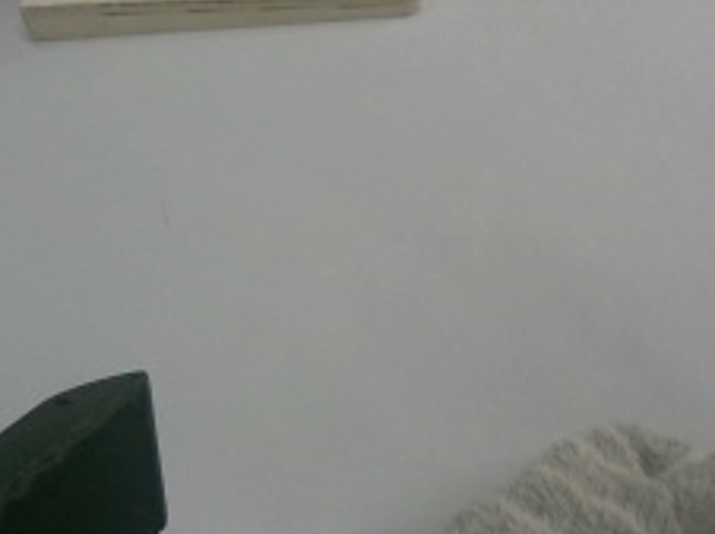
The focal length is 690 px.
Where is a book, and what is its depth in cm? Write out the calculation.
Location: (207, 11)
Edges: (23, 7), (416, 7)
Size in the image = 416 - 23 = 393 px
Physical size: about 17.7 cm
Distance = focal length * physical size / size in the image = 690 * 17.7 / 393 = 31.1 cm
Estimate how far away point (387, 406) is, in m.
0.209
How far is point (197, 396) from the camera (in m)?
0.210
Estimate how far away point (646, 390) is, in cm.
21.4
